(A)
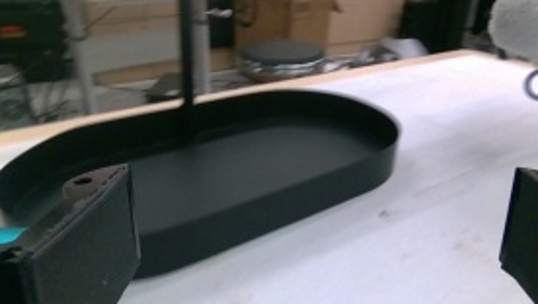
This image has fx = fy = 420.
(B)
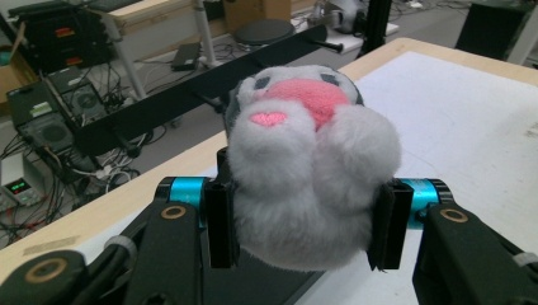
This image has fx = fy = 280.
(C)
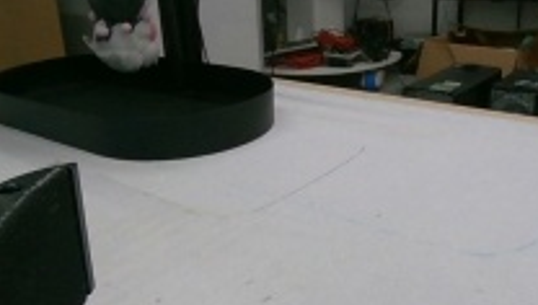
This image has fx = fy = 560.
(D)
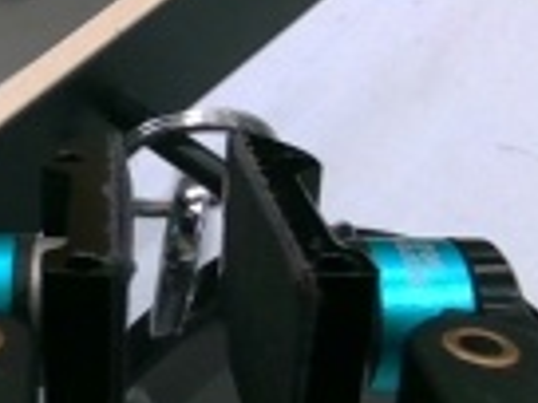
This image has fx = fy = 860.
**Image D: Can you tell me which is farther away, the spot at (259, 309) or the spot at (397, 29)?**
It would be the spot at (397, 29).

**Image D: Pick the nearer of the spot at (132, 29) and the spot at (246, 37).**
The spot at (132, 29) is closer to the camera.

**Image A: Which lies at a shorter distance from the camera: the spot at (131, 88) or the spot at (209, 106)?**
The spot at (209, 106), I think.

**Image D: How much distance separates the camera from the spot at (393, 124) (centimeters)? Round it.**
It's 37 cm away.

